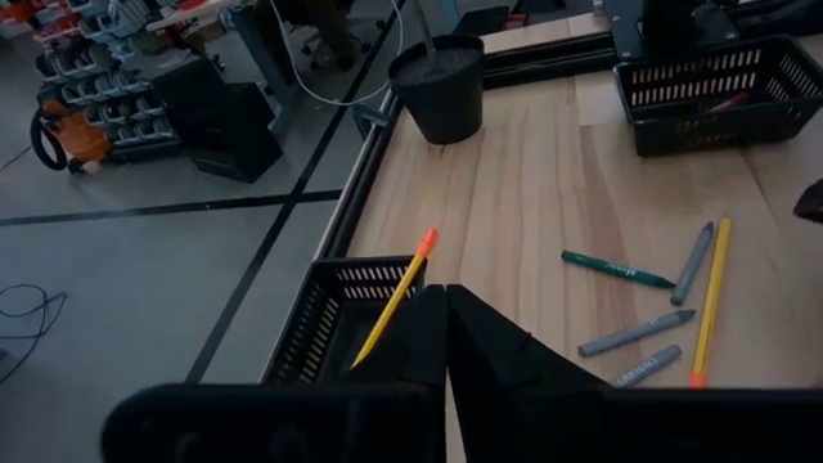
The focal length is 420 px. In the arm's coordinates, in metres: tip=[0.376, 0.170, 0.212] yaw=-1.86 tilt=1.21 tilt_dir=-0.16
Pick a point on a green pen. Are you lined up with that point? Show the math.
Green pen: at (584, 261)
Spot straight below the gripper: below the image
Gap right in the image ≈ 0.073 m
Gap up in the image ≈ 0.181 m
Image right, in the arm's axes = (cos(yaw), sin(yaw)) = (cos(-1.86), sin(-1.86)) = (-0.285, -0.958)
Image up, in the arm's axes = (-sin(yaw), cos(yaw)) = (0.958, -0.285)
Move = gap right × image right + gap up × image up = 0.073 × (-0.285, -0.958) + 0.181 × (0.958, -0.285) = (0.153, -0.122) m
Goal = tip + move = (0.376, 0.170) + (0.153, -0.122) = (0.529, 0.048) m
Distance to move = √(0.153² + (-0.122)²) = 0.196 m
Lined up (within 0.02 m)? 0.196 ≥ 0.02, so no
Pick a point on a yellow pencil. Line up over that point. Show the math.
Yellow pencil: at (722, 246)
Spot straight below the gripper: below the image
Gap right in the image ≈ 0.176 m
Gap up in the image ≈ 0.170 m
Image right, in the arm's axes = (cos(yaw), sin(yaw)) = (cos(-1.86), sin(-1.86)) = (-0.285, -0.958)
Image up, in the arm's axes = (-sin(yaw), cos(yaw)) = (0.958, -0.285)
Move = gap right × image right + gap up × image up = 0.176 × (-0.285, -0.958) + 0.170 × (0.958, -0.285) = (0.113, -0.217) m
Goal = tip + move = (0.376, 0.170) + (0.113, -0.217) = (0.489, -0.047) m
Distance to move = √(0.113² + (-0.217)²) = 0.245 m
Lined up already (within 0.02 m)? 0.245 ≥ 0.02, so no
